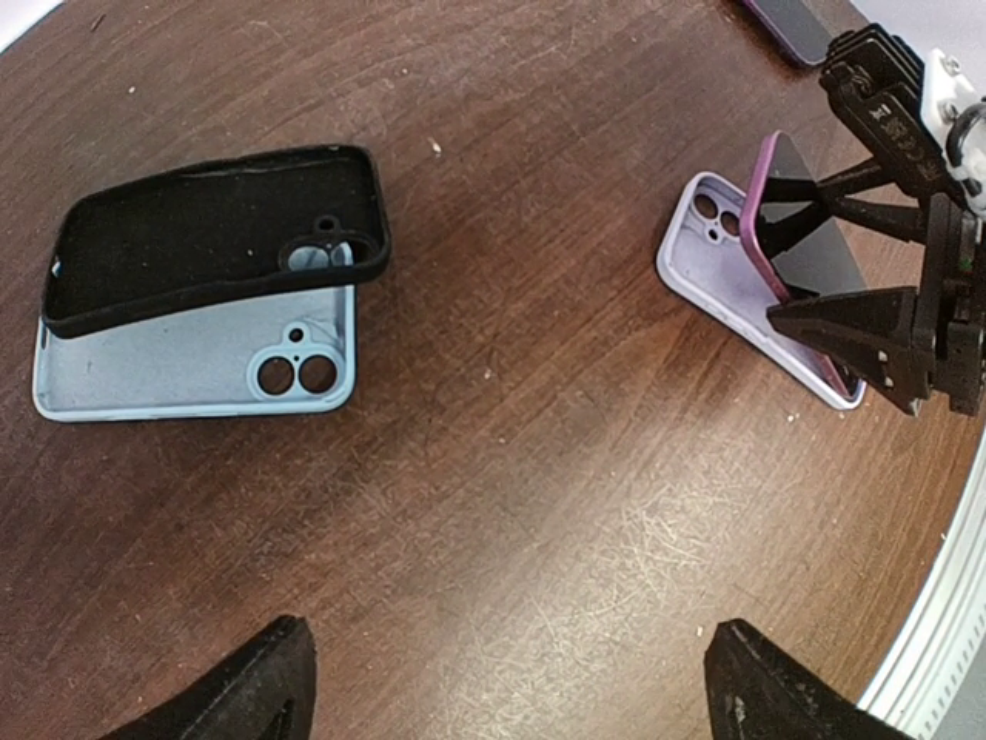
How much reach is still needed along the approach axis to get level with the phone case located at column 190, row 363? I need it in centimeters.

11.1 centimeters

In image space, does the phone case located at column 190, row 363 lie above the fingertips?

yes

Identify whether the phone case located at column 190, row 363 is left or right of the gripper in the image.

left

